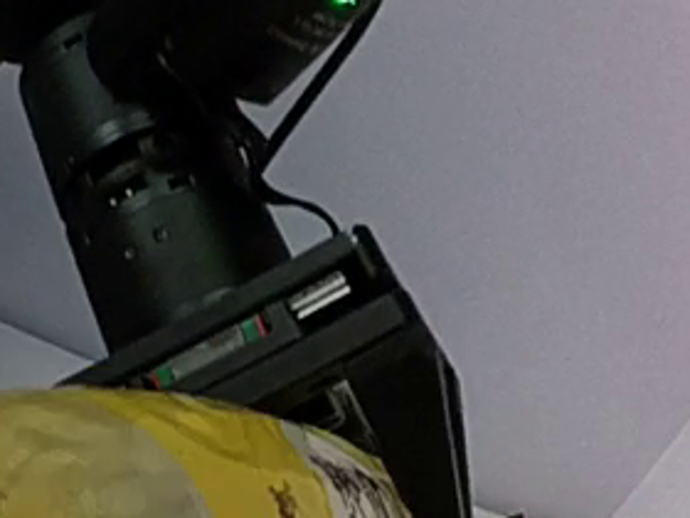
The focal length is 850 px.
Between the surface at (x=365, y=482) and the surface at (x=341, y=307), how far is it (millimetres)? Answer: Around 54mm, point to point.
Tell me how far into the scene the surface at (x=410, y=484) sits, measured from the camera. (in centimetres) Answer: Close to 17.6cm.
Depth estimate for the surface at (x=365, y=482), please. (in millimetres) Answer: It's roughly 139mm from the lens.
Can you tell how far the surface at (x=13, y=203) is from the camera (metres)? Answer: It's about 0.629m away.
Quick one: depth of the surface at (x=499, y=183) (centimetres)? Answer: That's 70.0cm.
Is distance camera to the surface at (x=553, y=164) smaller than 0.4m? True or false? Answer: False
